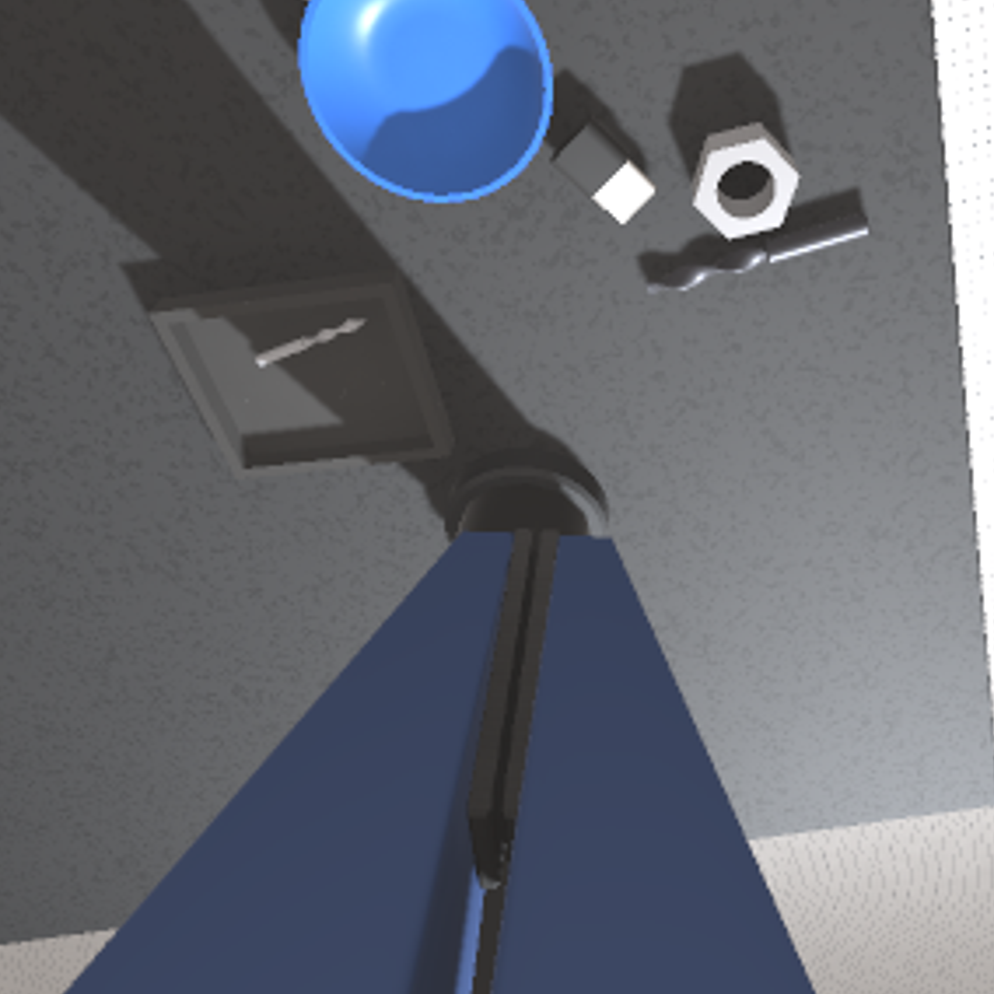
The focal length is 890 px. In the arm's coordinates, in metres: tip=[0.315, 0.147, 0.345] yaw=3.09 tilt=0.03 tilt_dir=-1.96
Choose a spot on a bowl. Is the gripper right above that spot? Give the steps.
Bowl: pixel (425, 71)
Going straight down, the gripper lands at: (612, 14)
Error right in the image ≈ -0.075 m
Error up in the image ≈ -0.024 m
Image right, in the arm's axes = (cos(yaw), sin(yaw)) = (cos(3.09), sin(3.09)) = (-0.999, 0.052)
Image up, in the arm's axes = (-sin(yaw), cos(yaw)) = (-0.052, -0.999)
Move = error right · image right + error up · image up = -0.075 · (-0.999, 0.052) + (-0.024) · (-0.052, -0.999) = (0.076, 0.020) m
Target = tip + move = (0.315, 0.147) + (0.076, 0.020) = (0.391, 0.167) m
Length of the move = √(0.076² + 0.020²) = 0.079 m
Lined up (within 0.02 m)? 0.079 ≥ 0.02, so no
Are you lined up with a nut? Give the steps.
Nut: pixel (764, 201)
Going straight down, the gripper lands at: (612, 14)
Error right in the image ≈ 0.067 m
Error up in the image ≈ -0.068 m
Image right, in the arm's axes = (cos(yaw), sin(yaw)) = (cos(3.09), sin(3.09)) = (-0.999, 0.052)
Image up, in the arm's axes = (-sin(yaw), cos(yaw)) = (-0.052, -0.999)
Move = error right · image right + error up · image up = 0.067 · (-0.999, 0.052) + (-0.068) · (-0.052, -0.999) = (-0.063, 0.071) m
Target = tip + move = (0.315, 0.147) + (-0.063, 0.071) = (0.252, 0.218) m
Length of the move = √((-0.063)² + 0.071²) = 0.095 m
Lined up (within 0.02 m)? 0.095 ≥ 0.02, so no
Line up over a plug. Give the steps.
Plug: pixel (603, 169)
Going straight down, the gripper lands at: (612, 14)
Error right in the image ≈ -0.002 m
Error up in the image ≈ -0.056 m
Image right, in the arm's axes = (cos(yaw), sin(yaw)) = (cos(3.09), sin(3.09)) = (-0.999, 0.052)
Image up, in the arm's axes = (-sin(yaw), cos(yaw)) = (-0.052, -0.999)
Move = error right · image right + error up · image up = -0.002 · (-0.999, 0.052) + (-0.056) · (-0.052, -0.999) = (0.005, 0.056) m
Target = tip + move = (0.315, 0.147) + (0.005, 0.056) = (0.320, 0.203) m
Length of the move = √(0.005² + 0.056²) = 0.056 m
Lined up to begin with (within 0.02 m)? 0.056 ≥ 0.02, so no
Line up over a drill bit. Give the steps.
Drill bit: pixel (768, 253)
Going straight down, the gripper lands at: (612, 14)
Error right in the image ≈ 0.072 m
Error up in the image ≈ -0.092 m
Image right, in the arm's axes = (cos(yaw), sin(yaw)) = (cos(3.09), sin(3.09)) = (-0.999, 0.052)
Image up, in the arm's axes = (-sin(yaw), cos(yaw)) = (-0.052, -0.999)
Move = error right · image right + error up · image up = 0.072 · (-0.999, 0.052) + (-0.092) · (-0.052, -0.999) = (-0.067, 0.096) m
Target = tip + move = (0.315, 0.147) + (-0.067, 0.096) = (0.248, 0.243) m
Length of the move = √((-0.067)² + 0.096²) = 0.117 m
Lined up to begin with (within 0.02 m)? 0.117 ≥ 0.02, so no
